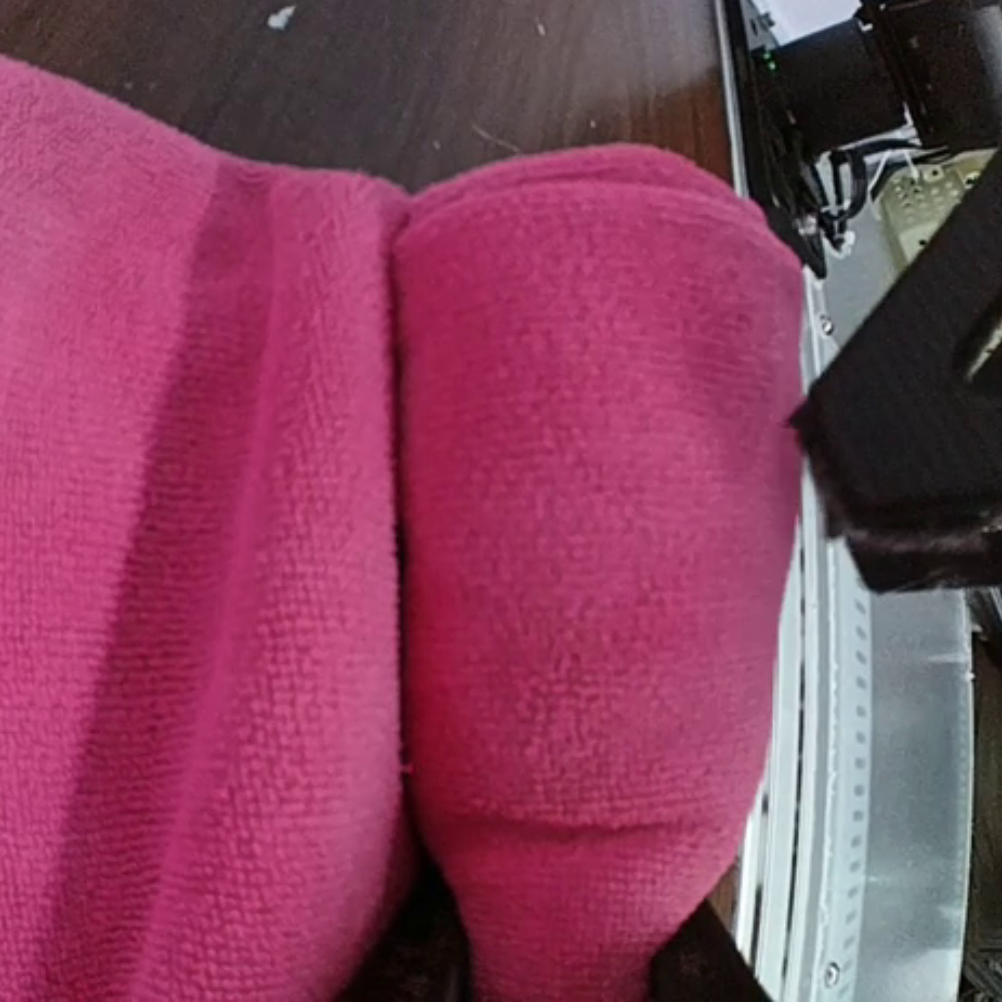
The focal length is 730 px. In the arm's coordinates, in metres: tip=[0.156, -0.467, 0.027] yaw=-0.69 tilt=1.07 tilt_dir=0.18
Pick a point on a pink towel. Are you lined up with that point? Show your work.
Pink towel: pixel (120, 645)
Where the gripper would land if lowered straight down: (502, 871)
Offset right in the image ≈ -0.060 m
Offset up in the image ≈ 0.027 m
Image right, in the arm's axes = (cos(yaw), sin(yaw)) = (cos(-0.69), sin(-0.69)) = (0.771, -0.637)
Image up, in the arm's axes = (-sin(yaw), cos(yaw)) = (0.637, 0.771)
Move = offset right × image right + offset up × image up = -0.060 × (0.771, -0.637) + 0.027 × (0.637, 0.771) = (-0.029, 0.059) m
New position = tip + move = (0.156, -0.467) + (-0.029, 0.059) = (0.127, -0.408) m
Length of the move = √((-0.029)² + 0.059²) = 0.066 m
Lined up (within 0.02 m)? 0.066 ≥ 0.02, so no
